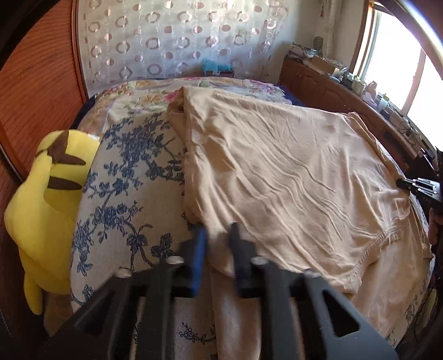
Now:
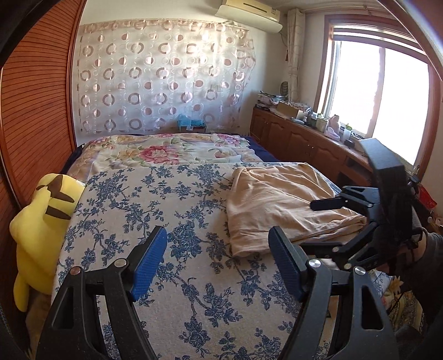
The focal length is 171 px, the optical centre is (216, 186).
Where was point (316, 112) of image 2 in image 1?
[352, 73]
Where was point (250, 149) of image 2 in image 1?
[287, 100]
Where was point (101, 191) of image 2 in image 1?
[127, 148]
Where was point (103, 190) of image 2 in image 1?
[130, 146]
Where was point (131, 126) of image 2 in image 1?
[150, 72]
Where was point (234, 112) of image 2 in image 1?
[264, 60]
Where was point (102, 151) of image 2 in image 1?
[119, 98]
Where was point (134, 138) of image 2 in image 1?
[156, 82]
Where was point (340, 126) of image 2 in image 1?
[377, 94]
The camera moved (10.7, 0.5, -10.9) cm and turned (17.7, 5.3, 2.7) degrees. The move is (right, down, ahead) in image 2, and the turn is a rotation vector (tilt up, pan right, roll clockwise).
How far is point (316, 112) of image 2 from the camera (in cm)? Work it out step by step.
Match in image 1: (352, 73)
Lens distortion: too large to triangulate
Depth by eye ≈ 166.9 cm
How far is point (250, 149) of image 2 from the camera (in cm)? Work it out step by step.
Match in image 1: (287, 100)
Lens distortion: too large to triangulate
Depth by eye ≈ 132.8 cm
